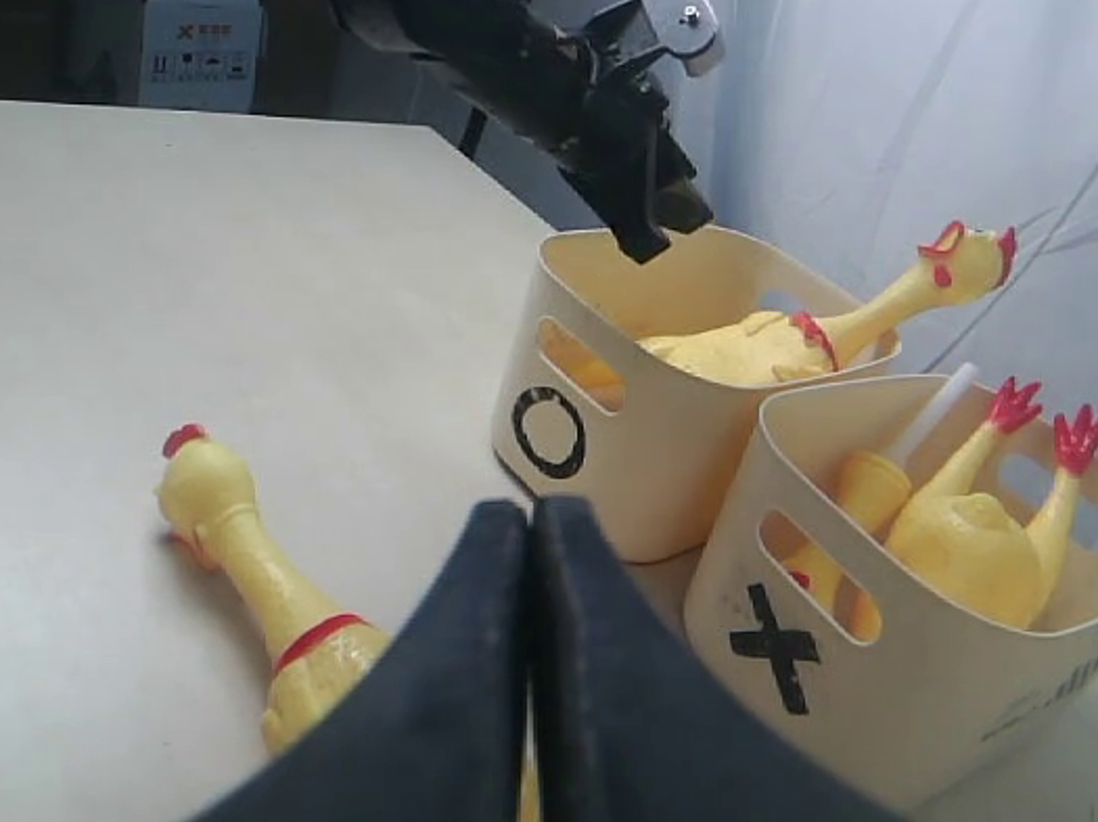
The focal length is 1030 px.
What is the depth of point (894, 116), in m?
0.943
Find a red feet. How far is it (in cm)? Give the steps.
Location: (1073, 440)
Edges: (1080, 411), (1080, 475)
Span in the image = 475 - 411 = 64 px
Physical span: about 4.1 cm
Distance from the camera = focal length * physical span / span in the image = 1030 * 4.1 / 64 = 66.0 cm
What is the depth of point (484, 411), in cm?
72.3
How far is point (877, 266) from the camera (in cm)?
96.7
